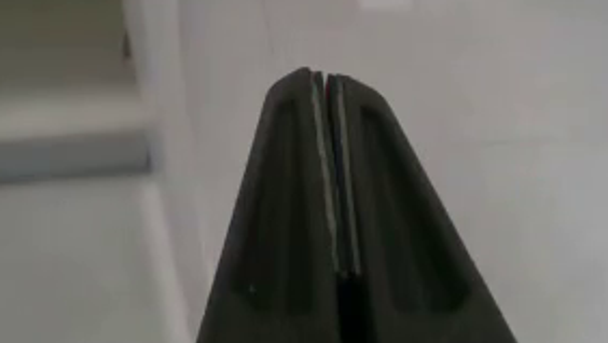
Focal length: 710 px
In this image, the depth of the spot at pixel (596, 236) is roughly 91 cm.
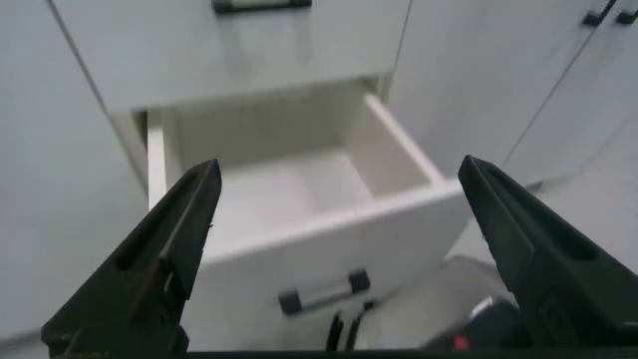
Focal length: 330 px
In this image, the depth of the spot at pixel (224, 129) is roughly 60 cm.
